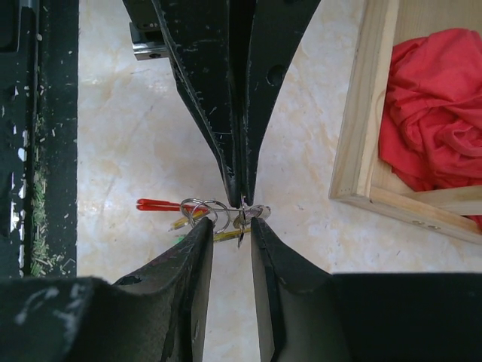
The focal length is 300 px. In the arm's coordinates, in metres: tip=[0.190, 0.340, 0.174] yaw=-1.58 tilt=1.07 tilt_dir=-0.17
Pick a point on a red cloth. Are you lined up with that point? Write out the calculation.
Red cloth: at (431, 132)
Spot straight below the gripper: (188, 228)
Gap right in the image ≈ 0.254 m
Gap up in the image ≈ 0.107 m
Image right, in the arm's axes = (cos(yaw), sin(yaw)) = (cos(-1.58), sin(-1.58)) = (-0.009, -1.000)
Image up, in the arm's axes = (-sin(yaw), cos(yaw)) = (1.000, -0.009)
Move = gap right · image right + gap up · image up = 0.254 · (-0.009, -1.000) + 0.107 · (1.000, -0.009) = (0.105, -0.255) m
New position = tip + move = (0.190, 0.340) + (0.105, -0.255) = (0.295, 0.085) m
Distance to move = √(0.105² + (-0.255)²) = 0.276 m
Lined up (within 0.02 m)? 0.276 ≥ 0.02, so no
